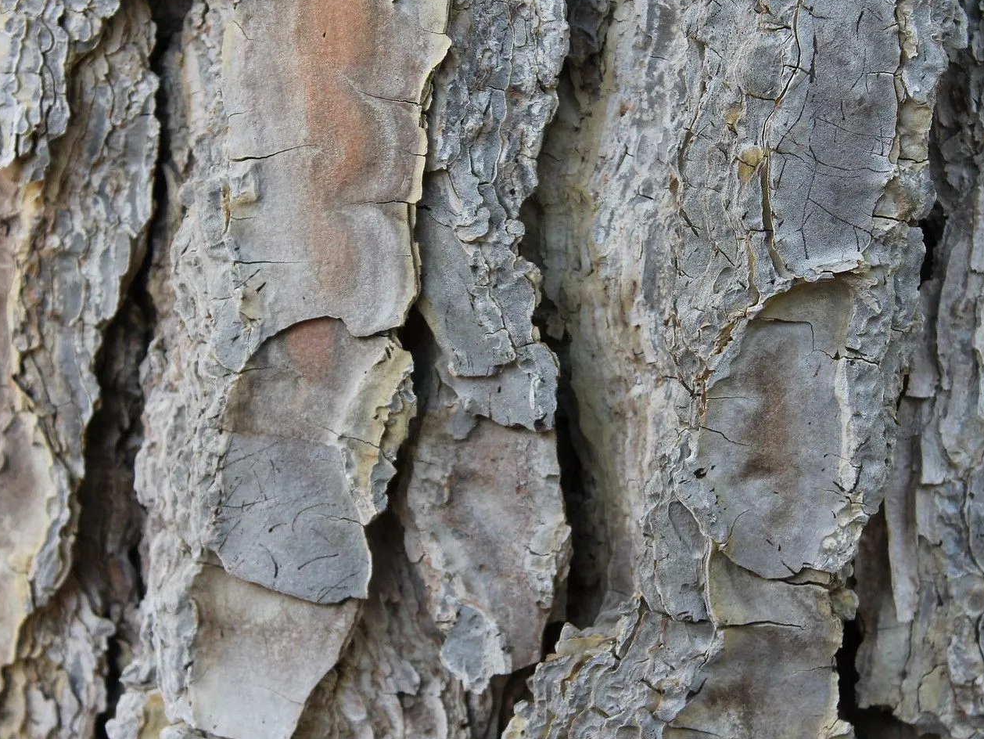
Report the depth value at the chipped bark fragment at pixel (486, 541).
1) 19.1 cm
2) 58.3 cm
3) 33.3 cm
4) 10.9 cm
3)
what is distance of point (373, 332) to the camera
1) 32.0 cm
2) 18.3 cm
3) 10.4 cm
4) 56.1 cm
1)
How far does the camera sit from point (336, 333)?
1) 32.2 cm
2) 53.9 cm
1)
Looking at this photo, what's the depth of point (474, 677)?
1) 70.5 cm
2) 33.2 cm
2)
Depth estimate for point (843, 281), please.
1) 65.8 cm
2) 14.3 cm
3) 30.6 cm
3)
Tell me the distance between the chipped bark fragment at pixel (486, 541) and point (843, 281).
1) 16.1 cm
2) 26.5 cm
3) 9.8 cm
3)
